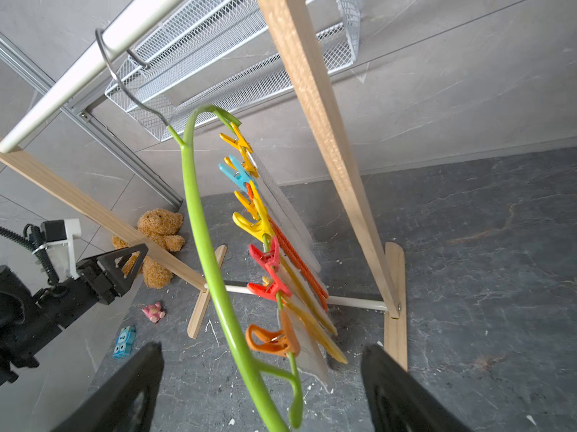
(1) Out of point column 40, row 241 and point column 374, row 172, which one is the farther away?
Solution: Point column 374, row 172.
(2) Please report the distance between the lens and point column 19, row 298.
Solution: 270mm.
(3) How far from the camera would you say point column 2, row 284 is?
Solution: 257mm.
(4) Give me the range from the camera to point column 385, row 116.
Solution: 496mm.
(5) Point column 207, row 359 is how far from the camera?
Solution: 503mm.
